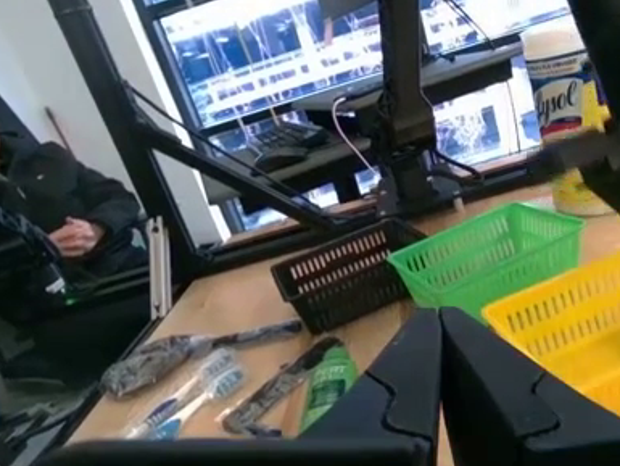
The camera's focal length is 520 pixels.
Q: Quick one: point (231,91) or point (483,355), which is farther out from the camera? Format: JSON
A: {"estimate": "point (231,91)"}
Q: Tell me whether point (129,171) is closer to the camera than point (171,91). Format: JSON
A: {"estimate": true}
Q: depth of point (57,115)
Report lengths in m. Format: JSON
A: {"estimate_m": 3.4}
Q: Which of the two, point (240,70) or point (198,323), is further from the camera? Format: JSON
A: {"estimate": "point (240,70)"}
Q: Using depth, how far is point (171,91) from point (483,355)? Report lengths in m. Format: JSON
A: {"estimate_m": 3.8}
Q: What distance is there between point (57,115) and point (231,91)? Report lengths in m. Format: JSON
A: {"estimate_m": 1.0}
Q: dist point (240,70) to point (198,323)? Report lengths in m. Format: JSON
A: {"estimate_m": 3.2}
